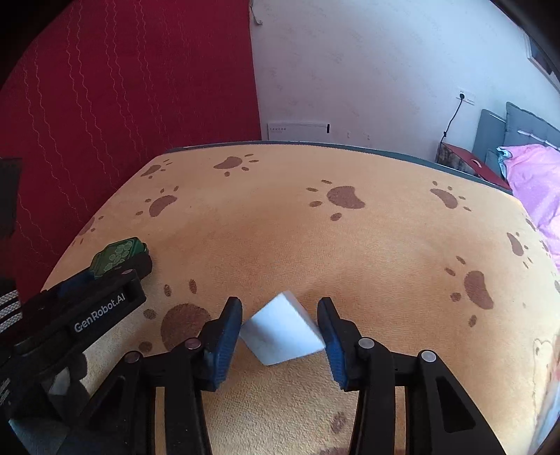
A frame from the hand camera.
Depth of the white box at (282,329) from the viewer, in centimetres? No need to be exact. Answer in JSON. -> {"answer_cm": 10}
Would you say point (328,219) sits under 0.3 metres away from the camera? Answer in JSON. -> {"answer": true}
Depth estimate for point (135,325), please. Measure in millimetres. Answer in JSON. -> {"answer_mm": 133}
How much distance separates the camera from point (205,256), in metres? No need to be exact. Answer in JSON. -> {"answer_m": 0.18}
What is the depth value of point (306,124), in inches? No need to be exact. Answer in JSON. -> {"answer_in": 48}
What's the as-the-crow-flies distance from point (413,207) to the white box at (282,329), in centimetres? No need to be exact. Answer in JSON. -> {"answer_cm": 19}
